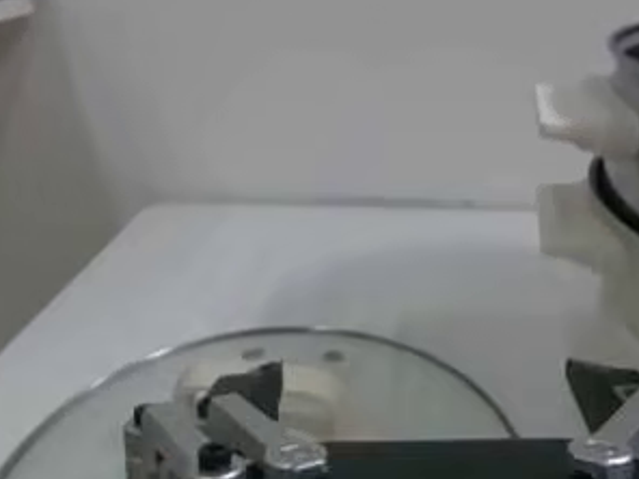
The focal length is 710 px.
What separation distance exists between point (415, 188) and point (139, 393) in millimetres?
361

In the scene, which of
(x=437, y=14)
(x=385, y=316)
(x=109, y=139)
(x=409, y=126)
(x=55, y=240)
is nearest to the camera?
(x=385, y=316)

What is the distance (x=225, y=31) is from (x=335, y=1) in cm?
11.1

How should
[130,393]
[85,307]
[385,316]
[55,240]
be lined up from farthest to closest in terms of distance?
[55,240]
[85,307]
[385,316]
[130,393]

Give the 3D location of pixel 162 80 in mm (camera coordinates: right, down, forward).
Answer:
(-153, -158, 716)

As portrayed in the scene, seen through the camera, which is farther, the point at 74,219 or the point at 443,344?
the point at 74,219

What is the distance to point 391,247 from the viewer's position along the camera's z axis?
64.0 cm

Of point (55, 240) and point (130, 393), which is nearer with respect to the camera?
point (130, 393)

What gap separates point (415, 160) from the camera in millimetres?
706

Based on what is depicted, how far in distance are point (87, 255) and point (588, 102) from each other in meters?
0.627

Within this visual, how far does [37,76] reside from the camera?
73.7 centimetres

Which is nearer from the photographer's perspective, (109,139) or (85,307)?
(85,307)

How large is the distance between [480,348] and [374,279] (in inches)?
4.98

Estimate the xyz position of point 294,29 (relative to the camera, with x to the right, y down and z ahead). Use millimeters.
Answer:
(-22, -200, 673)

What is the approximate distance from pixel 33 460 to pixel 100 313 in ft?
0.525

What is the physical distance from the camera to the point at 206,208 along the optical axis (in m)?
0.742

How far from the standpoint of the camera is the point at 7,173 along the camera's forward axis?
0.788 metres

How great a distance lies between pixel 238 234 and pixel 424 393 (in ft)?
0.968

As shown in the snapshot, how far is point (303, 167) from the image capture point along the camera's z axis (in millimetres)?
729

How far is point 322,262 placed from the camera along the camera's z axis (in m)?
0.621

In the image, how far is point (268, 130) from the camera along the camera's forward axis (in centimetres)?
71.9

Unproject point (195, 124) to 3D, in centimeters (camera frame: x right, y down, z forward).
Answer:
(-12.3, -11.7, 72.9)

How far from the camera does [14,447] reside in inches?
17.04
